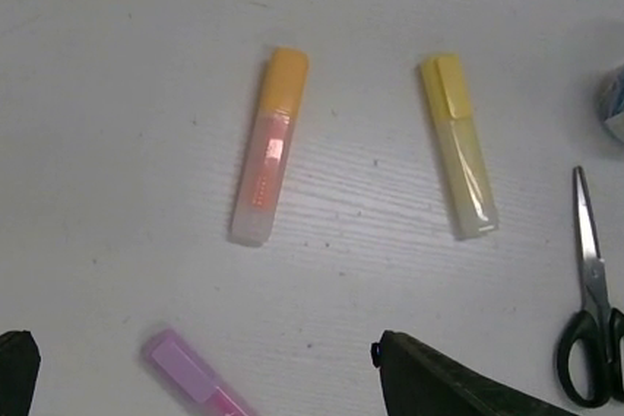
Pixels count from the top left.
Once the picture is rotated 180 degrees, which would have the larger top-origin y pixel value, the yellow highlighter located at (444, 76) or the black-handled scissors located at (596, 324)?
The yellow highlighter
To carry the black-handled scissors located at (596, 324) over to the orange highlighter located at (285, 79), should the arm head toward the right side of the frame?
No
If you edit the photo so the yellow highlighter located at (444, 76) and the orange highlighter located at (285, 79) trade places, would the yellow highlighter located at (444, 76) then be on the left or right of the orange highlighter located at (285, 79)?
Left
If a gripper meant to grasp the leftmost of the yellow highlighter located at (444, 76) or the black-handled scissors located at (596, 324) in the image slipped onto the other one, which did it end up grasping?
The black-handled scissors
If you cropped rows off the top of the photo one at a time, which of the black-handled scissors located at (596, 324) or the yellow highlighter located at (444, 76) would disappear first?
The yellow highlighter
